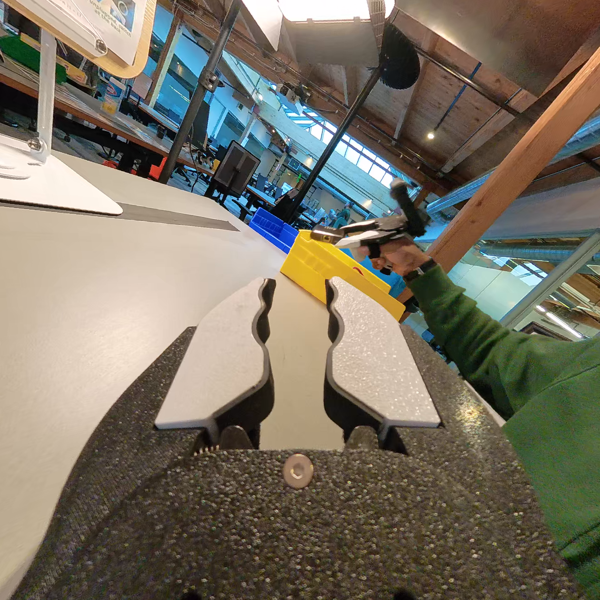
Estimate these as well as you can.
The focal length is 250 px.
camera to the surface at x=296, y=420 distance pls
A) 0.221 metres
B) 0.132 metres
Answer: A
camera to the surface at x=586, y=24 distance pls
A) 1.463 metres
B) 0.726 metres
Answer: A
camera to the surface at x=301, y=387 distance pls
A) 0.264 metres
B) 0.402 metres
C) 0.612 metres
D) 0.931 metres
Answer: A
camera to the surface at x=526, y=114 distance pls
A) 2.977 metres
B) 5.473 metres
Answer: A
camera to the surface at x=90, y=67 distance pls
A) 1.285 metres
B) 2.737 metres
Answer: B
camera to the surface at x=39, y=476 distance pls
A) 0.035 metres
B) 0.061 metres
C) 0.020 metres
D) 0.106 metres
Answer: D
